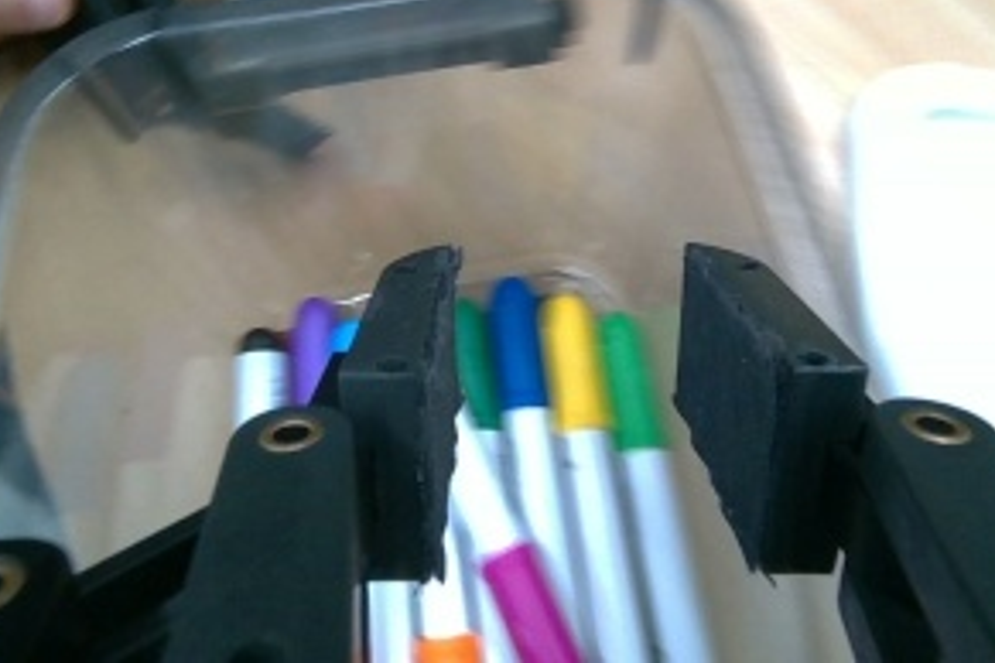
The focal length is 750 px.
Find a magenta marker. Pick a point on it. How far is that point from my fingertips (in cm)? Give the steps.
Where the fingertips would meet: at (567, 296), depth ≈ 11.2 cm
Magenta marker: at (511, 569), depth ≈ 20.8 cm
Forward = object depth - fingertip depth = 20.8 - 11.2 = 9.6 cm
Right of the fingertips ≈ -0.8 cm
Down from the fingertips ≈ 8.2 cm
Distance = √(forward² + right² + down²) = √(9.6² + (-0.8)² + 8.2²) = 12.7 cm
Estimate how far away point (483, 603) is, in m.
0.21
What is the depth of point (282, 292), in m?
0.27
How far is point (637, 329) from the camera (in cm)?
24.8
